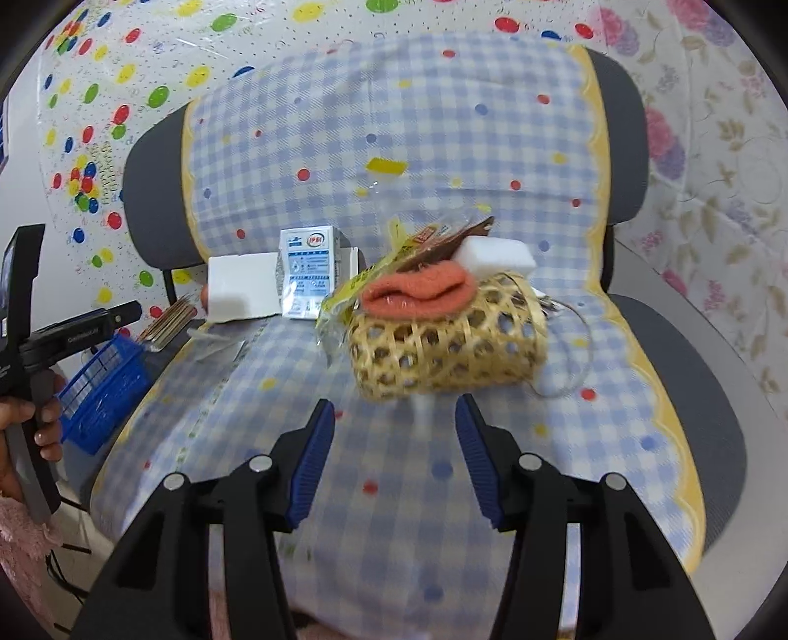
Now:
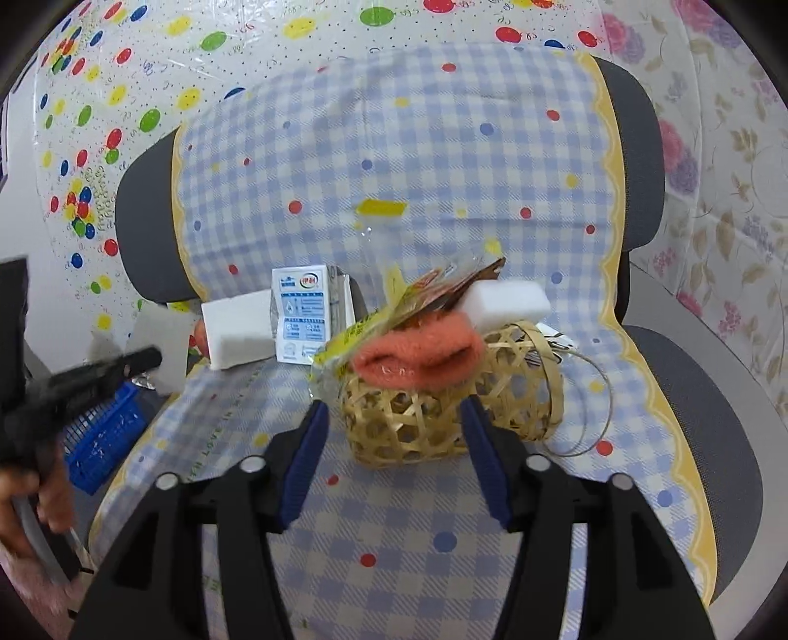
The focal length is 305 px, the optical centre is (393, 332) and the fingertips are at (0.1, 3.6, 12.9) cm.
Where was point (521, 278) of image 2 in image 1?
[510, 239]
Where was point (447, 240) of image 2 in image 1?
[443, 208]
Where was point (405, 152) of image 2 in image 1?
[406, 128]
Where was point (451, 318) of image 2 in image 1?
[447, 262]
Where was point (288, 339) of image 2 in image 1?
[294, 295]
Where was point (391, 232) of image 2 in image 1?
[392, 198]
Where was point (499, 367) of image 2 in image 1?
[488, 305]
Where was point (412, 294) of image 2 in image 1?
[411, 247]
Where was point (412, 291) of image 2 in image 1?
[412, 244]
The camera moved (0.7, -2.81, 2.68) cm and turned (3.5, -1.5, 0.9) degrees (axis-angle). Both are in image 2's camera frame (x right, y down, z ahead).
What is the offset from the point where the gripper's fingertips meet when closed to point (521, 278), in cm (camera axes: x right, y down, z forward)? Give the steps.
Match in image 1: (510, 239)
Lens distortion: too large to triangulate
Depth by eye: about 33.0 cm
Right of the camera: about 15.0 cm
Down from the camera: about -6.3 cm
Offset = (right, down, depth) - fingertips = (15.0, -6.3, 33.0) - (0.1, 3.6, 12.9) = (14.9, -9.9, 20.1) cm
Would the fingertips close on that exact spot? no
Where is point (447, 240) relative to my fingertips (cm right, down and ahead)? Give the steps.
Match in image 1: (443, 208)
Lens distortion: too large to triangulate
Depth by eye: about 31.7 cm
Right of the camera: about 5.9 cm
Down from the camera: about -10.0 cm
Offset = (right, down, depth) - fingertips = (5.9, -10.0, 31.7) - (0.1, 3.6, 12.9) = (5.8, -13.6, 18.8) cm
Would the fingertips close on that exact spot? no
